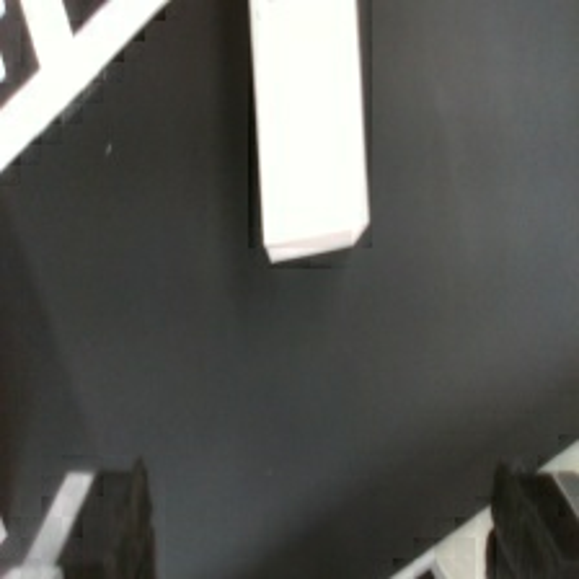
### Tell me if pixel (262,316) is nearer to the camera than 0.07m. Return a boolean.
False

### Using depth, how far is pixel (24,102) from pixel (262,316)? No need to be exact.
~0.10m

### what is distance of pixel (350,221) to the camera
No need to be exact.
~0.12m

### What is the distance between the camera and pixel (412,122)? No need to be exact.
~0.15m

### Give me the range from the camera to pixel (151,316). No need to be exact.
~0.15m

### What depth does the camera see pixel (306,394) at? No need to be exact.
~0.15m

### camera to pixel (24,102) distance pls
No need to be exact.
~0.15m

